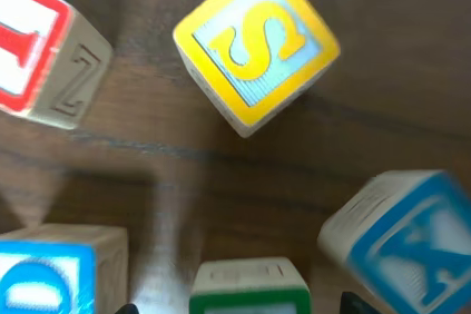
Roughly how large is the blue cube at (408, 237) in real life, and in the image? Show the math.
Real span ≈ 4.0 cm
Edge pixels: (364, 188), (468, 302)
Span in pixels = √((468 − 364)² + (302 − 188)²) = 154 px
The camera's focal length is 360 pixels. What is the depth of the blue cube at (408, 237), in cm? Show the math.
Distance = focal length × real span ÷ span in pixels = 360 × 4.0 ÷ 154 = 9.4 cm
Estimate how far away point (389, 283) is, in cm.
8.8
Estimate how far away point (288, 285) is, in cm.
9.0
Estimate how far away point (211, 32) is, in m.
0.083
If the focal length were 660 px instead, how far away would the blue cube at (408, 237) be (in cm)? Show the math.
Distance = focal length × real span ÷ span in pixels = 660 × 4.0 ÷ 154 = 17.1 cm
